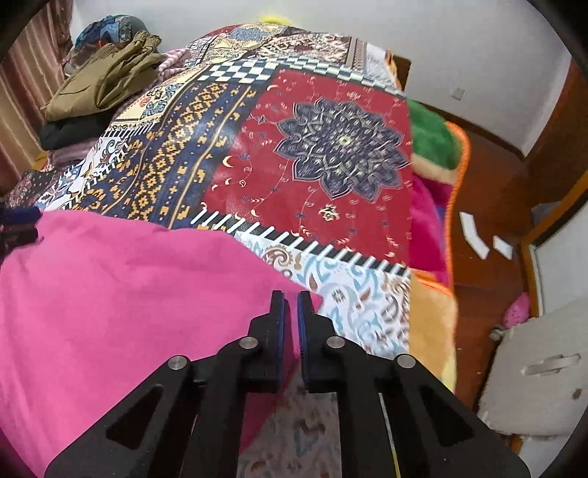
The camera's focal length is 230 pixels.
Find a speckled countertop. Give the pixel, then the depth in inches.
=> No speckled countertop in view
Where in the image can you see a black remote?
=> Black remote not found
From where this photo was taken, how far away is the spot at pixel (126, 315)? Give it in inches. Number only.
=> 3.6
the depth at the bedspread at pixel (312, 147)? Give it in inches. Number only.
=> 7.1
